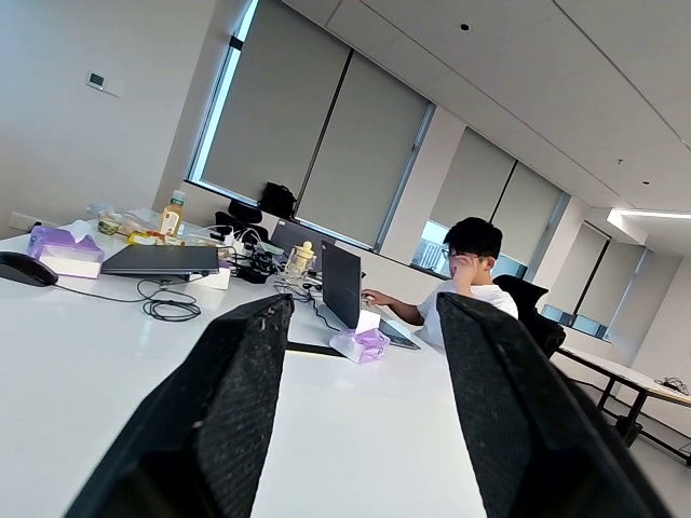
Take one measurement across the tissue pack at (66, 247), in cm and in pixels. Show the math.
Physical size ≈ 8.0 cm
Edges: (60, 275), (70, 233)
Size in pixels = √((70 - 60)² + (275 - 233)²) = 43 px
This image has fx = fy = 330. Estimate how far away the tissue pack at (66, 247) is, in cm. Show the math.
Depth = focal length · physical size / size in pixels = 330 · 8.0 / 43 = 61.4 cm
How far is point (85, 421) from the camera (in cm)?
31.0
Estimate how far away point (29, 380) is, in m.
0.329
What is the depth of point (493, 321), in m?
0.073
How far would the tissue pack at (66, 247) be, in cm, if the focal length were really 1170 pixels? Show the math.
Depth = focal length · physical size / size in pixels = 1170 · 8.0 / 43 = 217.7 cm
